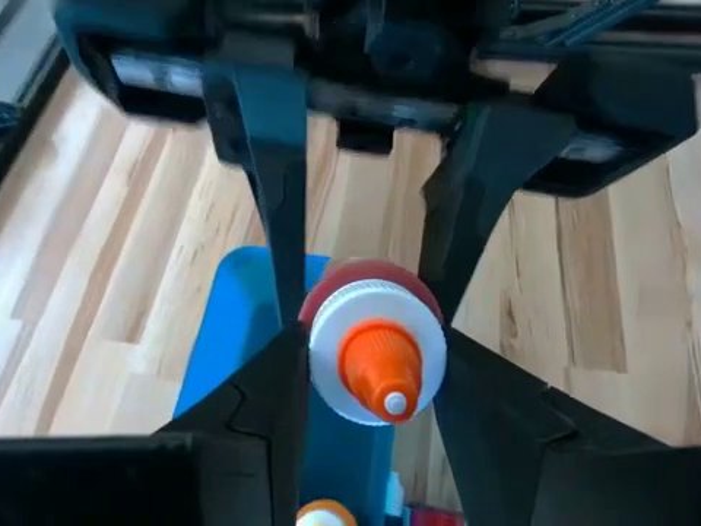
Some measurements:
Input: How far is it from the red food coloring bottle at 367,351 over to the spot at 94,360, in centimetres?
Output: 33.7 centimetres
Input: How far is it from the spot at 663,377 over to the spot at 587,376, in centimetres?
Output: 5.4 centimetres
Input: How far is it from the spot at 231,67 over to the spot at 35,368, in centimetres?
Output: 33.3 centimetres
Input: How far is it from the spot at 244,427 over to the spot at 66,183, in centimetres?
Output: 46.0 centimetres
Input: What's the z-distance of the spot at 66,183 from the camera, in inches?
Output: 17.0 inches
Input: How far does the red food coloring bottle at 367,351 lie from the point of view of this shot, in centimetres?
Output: 9.1 centimetres
